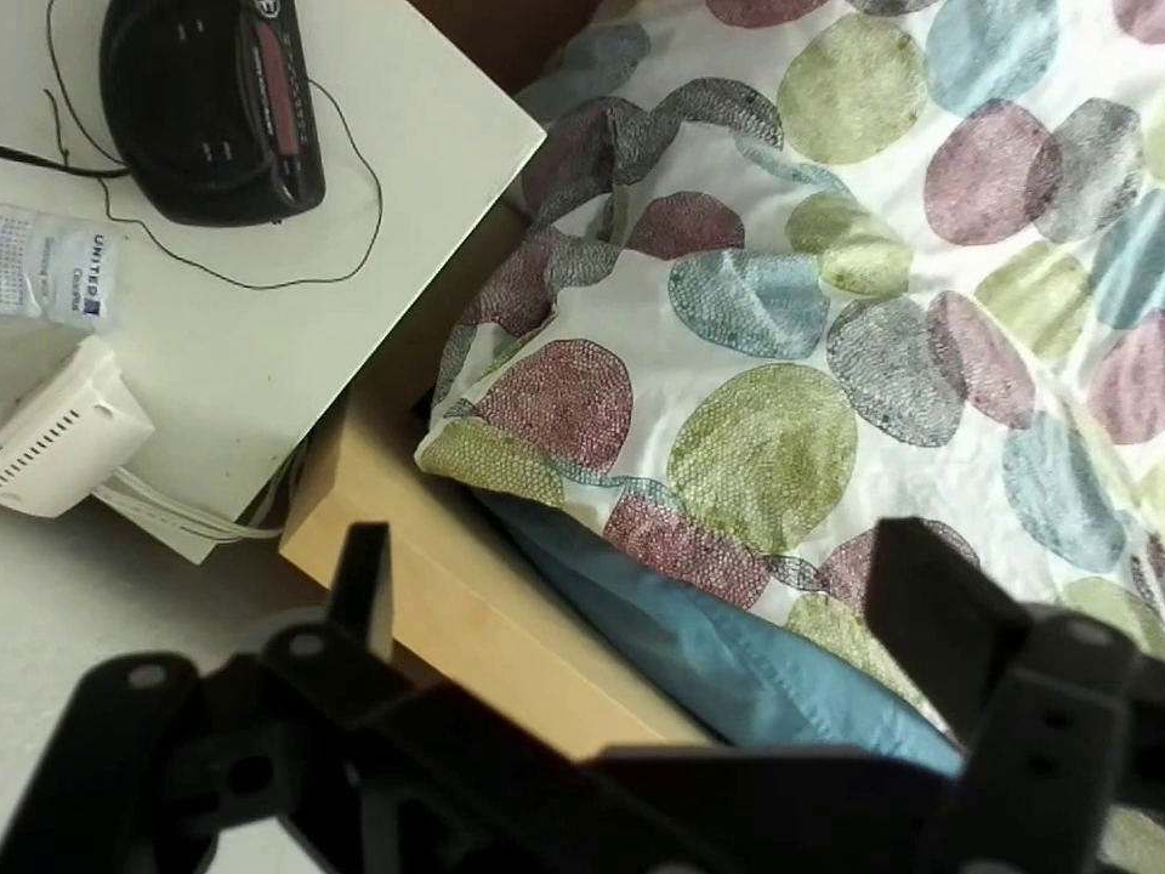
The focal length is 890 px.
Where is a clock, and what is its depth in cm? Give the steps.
Pixel: (208, 115)
Endpoints: (104, 113), (313, 113)
Size in the image = 313 - 104 = 209 px
Real size ~ 11.0 cm
Distance = focal length * real size / size in the image = 890 * 11.0 / 209 = 46.8 cm
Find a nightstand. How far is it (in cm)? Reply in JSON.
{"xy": [232, 365], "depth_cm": 54.9}
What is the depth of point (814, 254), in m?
0.686
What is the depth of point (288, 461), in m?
0.595
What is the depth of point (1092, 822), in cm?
7.6
